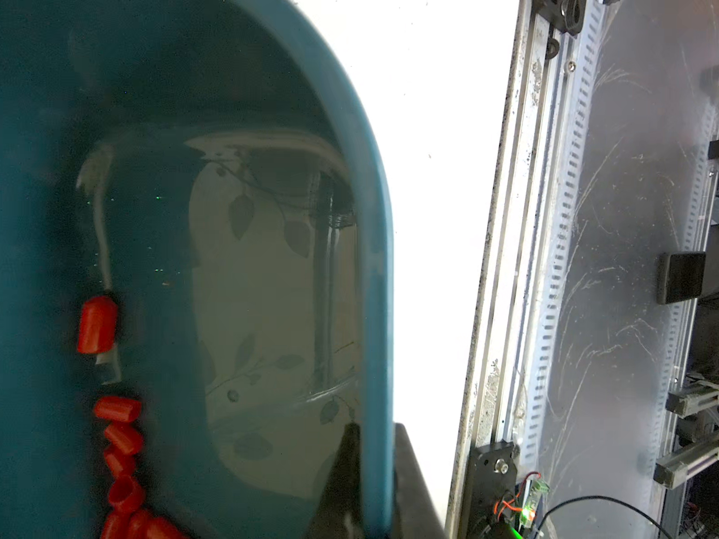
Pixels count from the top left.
Q: What is the distance between the point at x=402, y=476 and the storage box at x=375, y=233, measured point to point? (Unit: inches) Use a full sentence.
A: As the crow flies, the point at x=402, y=476 to the storage box at x=375, y=233 is 2.1in.
Q: Which is closer: the point at x=119, y=323, the storage box at x=375, y=233? Use a full sentence.
A: Looking at the point at x=119, y=323 and the storage box at x=375, y=233, what sits nearer the lens is the storage box at x=375, y=233.
Q: How far into the scene is the point at x=402, y=476, counting from the camera? (Unit: inches) Use a full sentence.
A: Looking through the camera, the point at x=402, y=476 is about 2.8in away.
